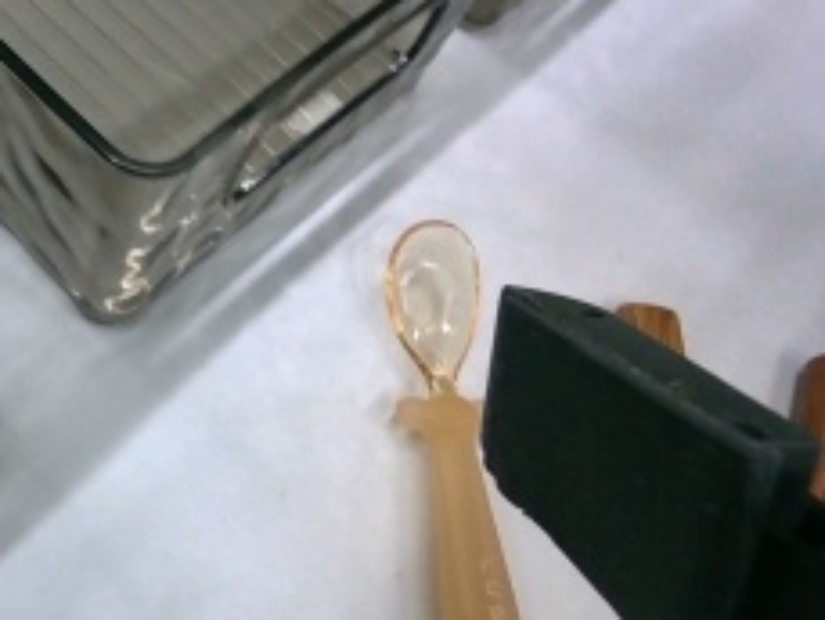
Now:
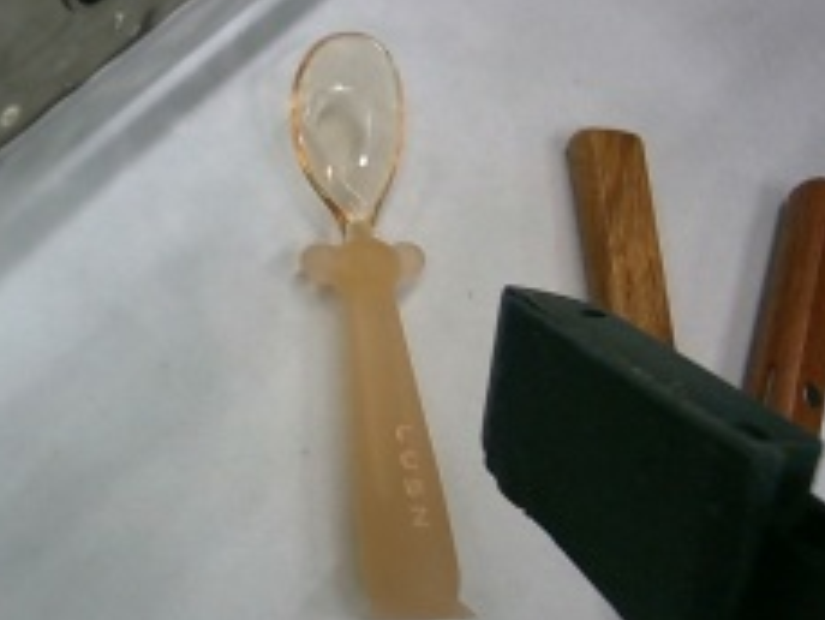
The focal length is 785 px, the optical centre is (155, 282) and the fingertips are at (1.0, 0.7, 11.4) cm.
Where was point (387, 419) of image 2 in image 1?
[471, 552]
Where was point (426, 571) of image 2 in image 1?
out of view
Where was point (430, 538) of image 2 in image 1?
out of view
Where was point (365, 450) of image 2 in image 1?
[451, 576]
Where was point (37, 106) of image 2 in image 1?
[182, 270]
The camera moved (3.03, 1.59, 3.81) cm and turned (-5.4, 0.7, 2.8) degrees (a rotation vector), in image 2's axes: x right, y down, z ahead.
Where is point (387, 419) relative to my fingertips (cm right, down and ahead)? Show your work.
Same point in image 1: (471, 552)
Lens distortion: small
Without the rotation = (471, 552) rotated by (5.4, -0.7, -2.8) degrees = (462, 456)
Parallax in x = 462 - 387 = 75 px
Pixels from centre = 462 - 155 = 307 px
Depth = (focal length · move right - pixels from centre · move ahead) / parallax = (785 · 3.03 - 307 · 3.81) / 75 = (2378.55 - 1169.67) / 75 = 1208.88 / 75 = 16.1 cm
Right of the camera = (x - centre x) · depth / focal length = (387 - 155) · 16.1 / 785 = 4.8 cm
Down from the camera = (y - centre y) · depth / focal length = (419 - 282) · 16.1 / 785 = 2.8 cm
Offset = (right, down, depth) - fingertips = (4.8, 2.8, 16.1) - (1.0, 0.7, 11.4) = (3.8, 2.1, 4.7) cm
If I closed now, would that point be between the fingertips? no
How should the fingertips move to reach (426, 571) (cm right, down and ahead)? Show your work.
Same point in image 1: out of view, so can't triangulate
Depth by eye ≈ 14.5 cm
Right of the camera = (x - centre x) · depth / focal length = (426 - 155) · 14.5 / 785 = 5.0 cm
Down from the camera = (y - centre y) · depth / focal length = (571 - 282) · 14.5 / 785 = 5.3 cm
Offset = (right, down, depth) - fingertips = (5.0, 5.3, 14.5) - (1.0, 0.7, 11.4) = (4.0, 4.6, 3.1) cm
If I closed now, would that point be between the fingertips? no
